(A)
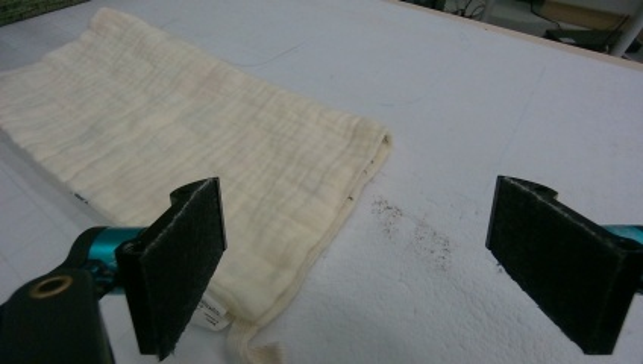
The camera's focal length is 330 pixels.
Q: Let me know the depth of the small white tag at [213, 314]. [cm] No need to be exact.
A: Roughly 14 centimetres.
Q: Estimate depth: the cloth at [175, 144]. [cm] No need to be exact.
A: Roughly 22 centimetres.
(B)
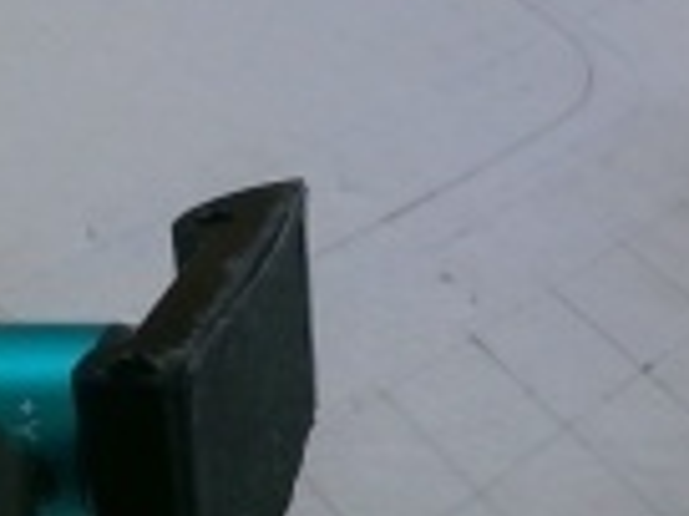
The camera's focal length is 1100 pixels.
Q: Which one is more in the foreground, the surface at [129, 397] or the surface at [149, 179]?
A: The surface at [129, 397].
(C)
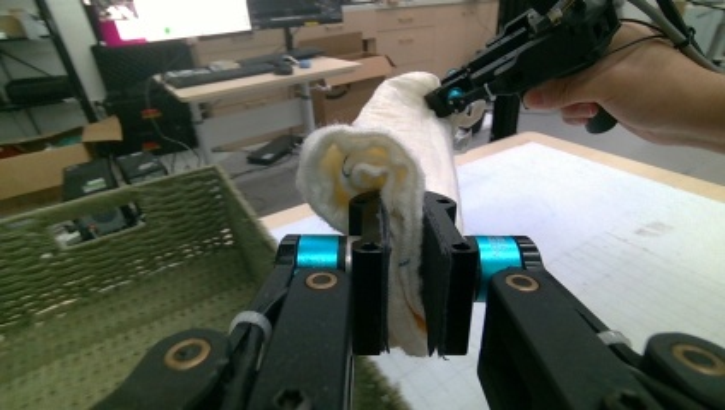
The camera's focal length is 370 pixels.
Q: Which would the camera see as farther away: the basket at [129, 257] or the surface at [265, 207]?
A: The surface at [265, 207].
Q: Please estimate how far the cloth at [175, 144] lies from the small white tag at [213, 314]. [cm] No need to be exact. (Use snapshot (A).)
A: Roughly 12 centimetres.
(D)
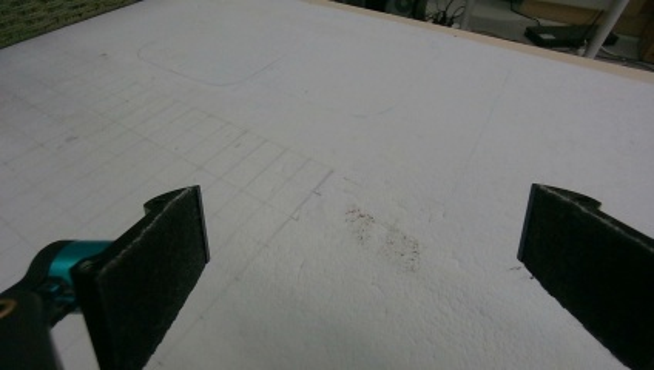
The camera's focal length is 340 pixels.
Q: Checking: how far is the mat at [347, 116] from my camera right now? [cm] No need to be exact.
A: Roughly 27 centimetres.
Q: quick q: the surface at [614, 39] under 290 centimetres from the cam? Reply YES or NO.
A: YES.
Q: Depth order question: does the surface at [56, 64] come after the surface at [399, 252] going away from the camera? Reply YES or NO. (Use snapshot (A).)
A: YES.
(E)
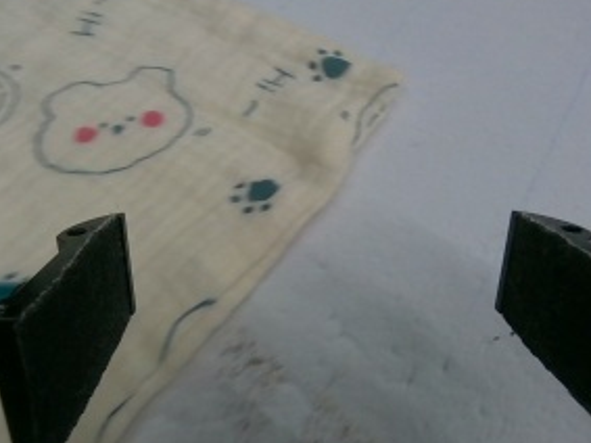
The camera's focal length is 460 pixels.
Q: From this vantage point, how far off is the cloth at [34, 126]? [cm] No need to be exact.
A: Roughly 16 centimetres.
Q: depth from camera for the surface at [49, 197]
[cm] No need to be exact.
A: Roughly 14 centimetres.
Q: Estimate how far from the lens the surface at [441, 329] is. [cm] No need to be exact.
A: Roughly 13 centimetres.
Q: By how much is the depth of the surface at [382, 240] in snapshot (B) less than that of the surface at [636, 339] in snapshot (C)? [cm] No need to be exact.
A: 12 centimetres.
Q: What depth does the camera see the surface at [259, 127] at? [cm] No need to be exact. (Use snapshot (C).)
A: Roughly 201 centimetres.
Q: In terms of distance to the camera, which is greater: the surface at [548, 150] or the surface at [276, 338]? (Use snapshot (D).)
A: The surface at [548, 150].
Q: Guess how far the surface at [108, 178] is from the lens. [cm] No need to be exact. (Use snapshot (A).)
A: Roughly 19 centimetres.
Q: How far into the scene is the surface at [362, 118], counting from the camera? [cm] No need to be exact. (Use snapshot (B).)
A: Roughly 24 centimetres.
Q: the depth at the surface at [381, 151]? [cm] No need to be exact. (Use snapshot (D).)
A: Roughly 24 centimetres.
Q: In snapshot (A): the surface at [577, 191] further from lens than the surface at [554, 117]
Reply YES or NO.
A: NO.
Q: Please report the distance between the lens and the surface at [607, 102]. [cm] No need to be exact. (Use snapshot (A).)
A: Roughly 26 centimetres.
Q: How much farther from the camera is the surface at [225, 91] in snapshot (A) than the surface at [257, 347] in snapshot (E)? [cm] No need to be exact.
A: 13 centimetres.
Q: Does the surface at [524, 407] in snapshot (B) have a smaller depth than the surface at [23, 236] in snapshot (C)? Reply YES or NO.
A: YES.
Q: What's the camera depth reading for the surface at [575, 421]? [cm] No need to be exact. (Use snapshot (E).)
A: Roughly 11 centimetres.
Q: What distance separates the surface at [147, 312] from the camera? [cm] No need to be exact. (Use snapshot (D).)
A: Roughly 7 centimetres.
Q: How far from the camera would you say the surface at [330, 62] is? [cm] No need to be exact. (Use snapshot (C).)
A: Roughly 179 centimetres.
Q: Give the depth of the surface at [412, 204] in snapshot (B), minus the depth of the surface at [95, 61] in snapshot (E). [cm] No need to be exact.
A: 4 centimetres.
